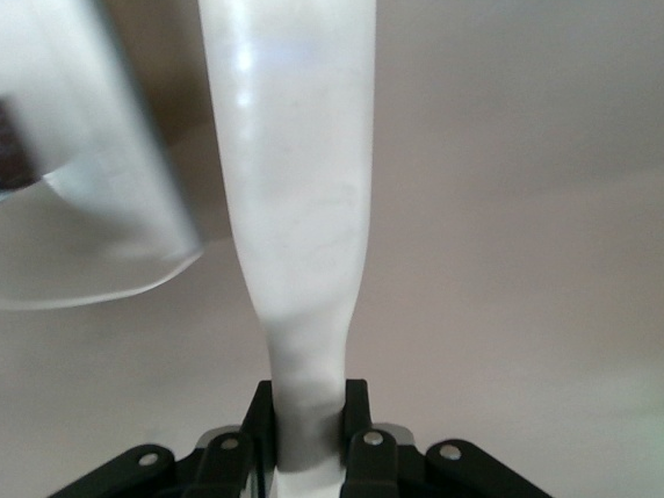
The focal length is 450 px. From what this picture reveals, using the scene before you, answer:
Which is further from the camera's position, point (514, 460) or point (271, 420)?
point (514, 460)

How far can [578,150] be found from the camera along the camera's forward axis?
1.034 feet

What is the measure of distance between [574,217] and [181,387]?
37.5 centimetres

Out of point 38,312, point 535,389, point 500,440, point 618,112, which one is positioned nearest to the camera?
point 618,112

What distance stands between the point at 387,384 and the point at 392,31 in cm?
30.2

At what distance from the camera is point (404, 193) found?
335 millimetres

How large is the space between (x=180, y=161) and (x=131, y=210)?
0.176ft

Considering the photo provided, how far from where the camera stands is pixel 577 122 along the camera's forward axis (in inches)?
12.04

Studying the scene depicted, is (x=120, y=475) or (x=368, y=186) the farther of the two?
(x=368, y=186)

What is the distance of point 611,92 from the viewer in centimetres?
29.5

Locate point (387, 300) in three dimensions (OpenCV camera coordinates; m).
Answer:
(0.047, 0.043, 0.381)

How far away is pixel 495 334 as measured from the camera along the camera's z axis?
1.299 feet

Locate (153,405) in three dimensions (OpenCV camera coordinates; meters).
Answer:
(-0.173, 0.152, 0.440)

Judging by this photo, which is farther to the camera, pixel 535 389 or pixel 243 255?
pixel 535 389

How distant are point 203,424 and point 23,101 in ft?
1.06

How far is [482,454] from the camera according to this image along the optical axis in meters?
0.11

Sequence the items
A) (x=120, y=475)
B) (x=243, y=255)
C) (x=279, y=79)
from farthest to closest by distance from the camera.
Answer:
(x=243, y=255)
(x=279, y=79)
(x=120, y=475)

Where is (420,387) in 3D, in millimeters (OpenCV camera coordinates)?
(84, 130, 425)

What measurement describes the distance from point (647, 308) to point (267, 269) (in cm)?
37.9

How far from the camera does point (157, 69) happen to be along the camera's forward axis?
0.956ft

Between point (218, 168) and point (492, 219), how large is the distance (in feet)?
0.69

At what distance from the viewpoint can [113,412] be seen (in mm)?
445

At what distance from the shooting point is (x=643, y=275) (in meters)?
0.36
